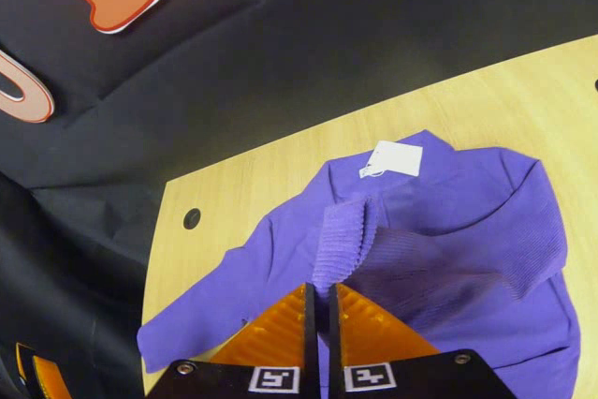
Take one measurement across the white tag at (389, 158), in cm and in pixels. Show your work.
Physical span ≈ 8.1 cm
Endpoints: (369, 159), (421, 157)
Span in pixels = √((421 − 369)² + (159 − 157)²) = 52 px
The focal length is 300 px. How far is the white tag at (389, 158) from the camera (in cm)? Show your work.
Distance = focal length × physical span ÷ span in pixels = 300 × 8.1 ÷ 52 = 46.7 cm
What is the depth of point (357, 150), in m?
0.507
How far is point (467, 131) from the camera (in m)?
0.428
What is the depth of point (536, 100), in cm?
39.3
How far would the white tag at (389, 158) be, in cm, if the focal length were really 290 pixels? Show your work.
Distance = focal length × physical span ÷ span in pixels = 290 × 8.1 ÷ 52 = 45.2 cm
